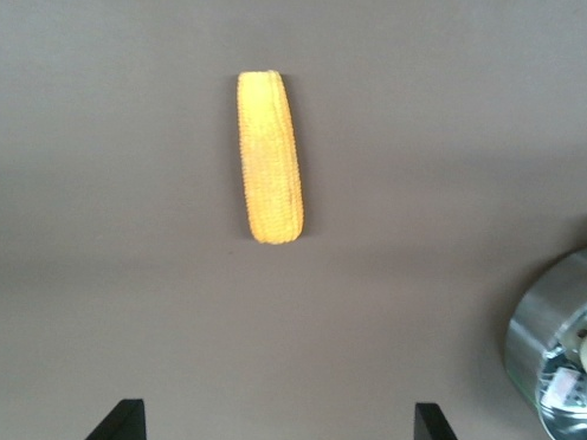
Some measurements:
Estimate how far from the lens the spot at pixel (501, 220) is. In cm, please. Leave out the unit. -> 46.5
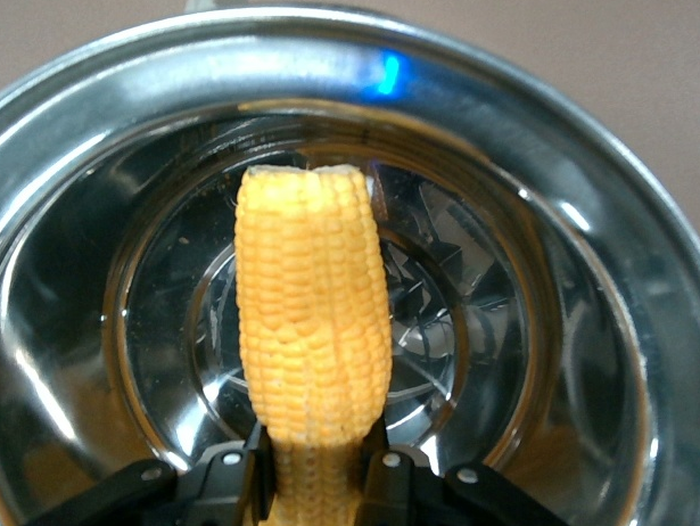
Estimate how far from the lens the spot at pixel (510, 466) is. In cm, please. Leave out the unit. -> 18.8
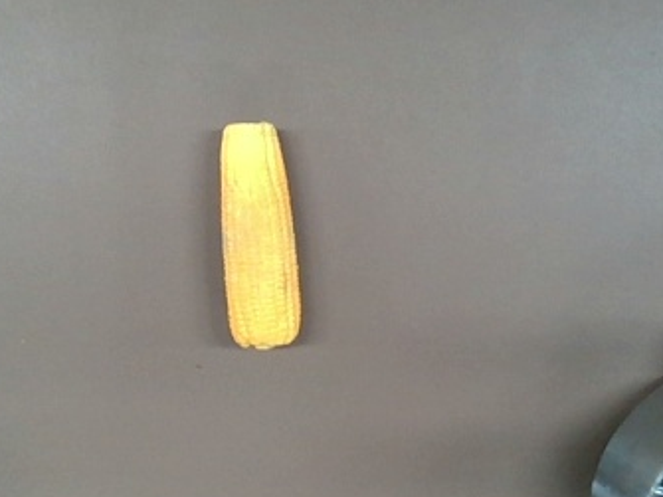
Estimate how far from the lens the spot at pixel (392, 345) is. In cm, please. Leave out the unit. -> 57.5
